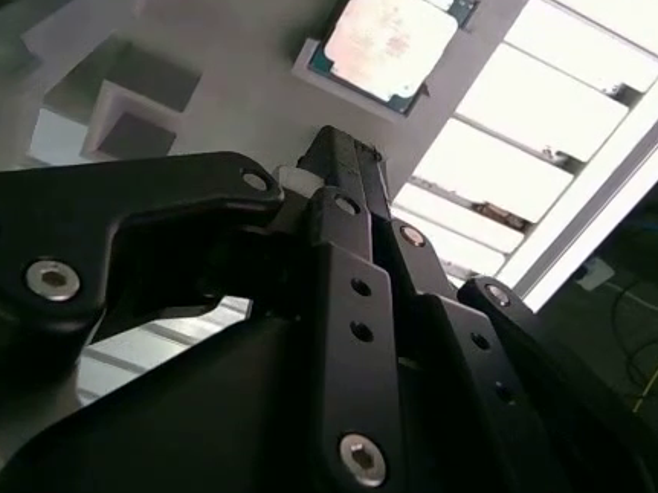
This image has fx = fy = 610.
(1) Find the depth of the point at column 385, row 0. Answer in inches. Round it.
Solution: 9 in
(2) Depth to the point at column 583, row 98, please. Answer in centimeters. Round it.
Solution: 27 cm
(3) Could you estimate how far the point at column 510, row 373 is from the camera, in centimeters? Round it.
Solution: 9 cm
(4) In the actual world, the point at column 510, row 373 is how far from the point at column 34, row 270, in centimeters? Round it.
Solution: 7 cm
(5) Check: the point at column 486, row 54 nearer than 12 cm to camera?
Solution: no
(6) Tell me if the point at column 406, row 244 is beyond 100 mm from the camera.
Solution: yes
